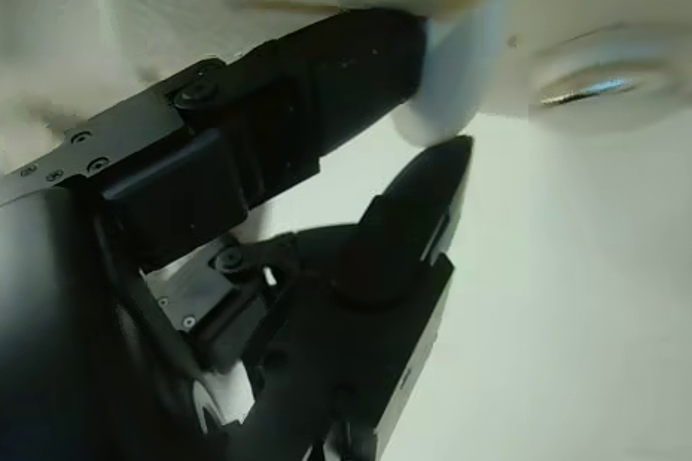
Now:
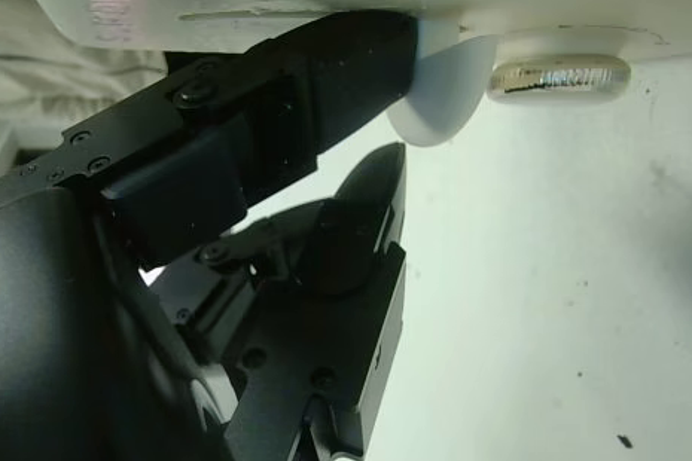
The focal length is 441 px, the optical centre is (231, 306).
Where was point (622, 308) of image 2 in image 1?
[680, 357]
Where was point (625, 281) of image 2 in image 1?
[681, 328]
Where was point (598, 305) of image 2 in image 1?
[653, 356]
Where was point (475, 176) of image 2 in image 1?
[510, 232]
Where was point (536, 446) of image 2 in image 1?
out of view
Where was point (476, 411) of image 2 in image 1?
out of view
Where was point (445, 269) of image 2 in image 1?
[476, 329]
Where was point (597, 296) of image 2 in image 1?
[650, 347]
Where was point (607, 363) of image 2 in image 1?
[667, 422]
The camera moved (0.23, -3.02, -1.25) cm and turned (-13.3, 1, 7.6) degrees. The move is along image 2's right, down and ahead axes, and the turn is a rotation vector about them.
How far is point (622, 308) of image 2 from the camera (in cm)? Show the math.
Match in image 1: (680, 357)
Lens distortion: too large to triangulate
Depth by eye ≈ 13.0 cm
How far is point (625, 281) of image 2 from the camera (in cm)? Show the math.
Match in image 1: (681, 328)
Lens distortion: too large to triangulate
Depth by eye ≈ 12.8 cm
